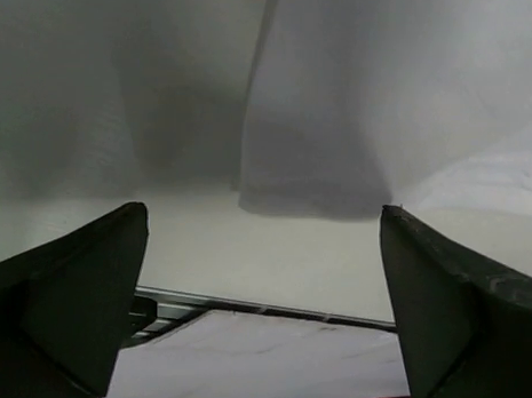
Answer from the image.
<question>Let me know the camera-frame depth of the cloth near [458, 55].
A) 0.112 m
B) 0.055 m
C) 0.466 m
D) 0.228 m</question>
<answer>A</answer>
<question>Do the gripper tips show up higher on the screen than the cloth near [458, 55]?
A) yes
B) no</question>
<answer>B</answer>
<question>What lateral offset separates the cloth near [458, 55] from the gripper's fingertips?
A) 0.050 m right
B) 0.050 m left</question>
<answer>A</answer>
